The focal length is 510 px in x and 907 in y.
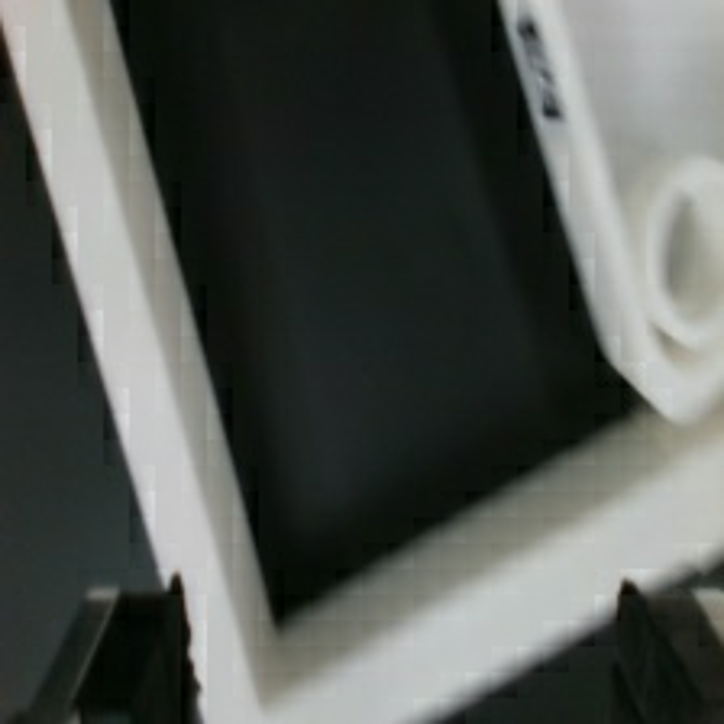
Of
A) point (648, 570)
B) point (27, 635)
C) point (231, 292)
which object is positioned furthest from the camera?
point (27, 635)

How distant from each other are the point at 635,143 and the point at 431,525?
11.0 cm

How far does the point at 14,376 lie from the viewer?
0.201 metres

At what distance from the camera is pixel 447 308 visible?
0.196m

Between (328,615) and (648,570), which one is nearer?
(648,570)

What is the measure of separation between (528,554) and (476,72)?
97 mm

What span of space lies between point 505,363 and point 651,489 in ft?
0.178

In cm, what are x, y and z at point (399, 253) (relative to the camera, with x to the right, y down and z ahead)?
(1.2, -2.2, 19.3)

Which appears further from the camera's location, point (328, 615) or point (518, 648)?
point (328, 615)

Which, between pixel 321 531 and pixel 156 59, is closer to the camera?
pixel 156 59

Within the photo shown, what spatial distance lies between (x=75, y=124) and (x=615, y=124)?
7.10 inches

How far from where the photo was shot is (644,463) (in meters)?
0.177

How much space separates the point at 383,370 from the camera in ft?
0.653

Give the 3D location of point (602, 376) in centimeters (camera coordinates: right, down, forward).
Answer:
(9.1, 0.4, 19.8)

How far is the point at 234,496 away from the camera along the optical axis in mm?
202

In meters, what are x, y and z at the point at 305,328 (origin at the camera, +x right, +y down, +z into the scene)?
(-0.024, -0.006, 0.197)

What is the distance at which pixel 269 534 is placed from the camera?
209mm

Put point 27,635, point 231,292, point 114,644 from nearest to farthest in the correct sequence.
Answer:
point 114,644
point 231,292
point 27,635

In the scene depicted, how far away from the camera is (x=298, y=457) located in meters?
0.204

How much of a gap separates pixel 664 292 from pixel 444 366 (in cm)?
7.5

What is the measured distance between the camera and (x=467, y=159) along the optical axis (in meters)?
0.188

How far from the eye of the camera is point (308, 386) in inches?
7.89

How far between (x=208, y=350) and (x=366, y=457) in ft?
0.218
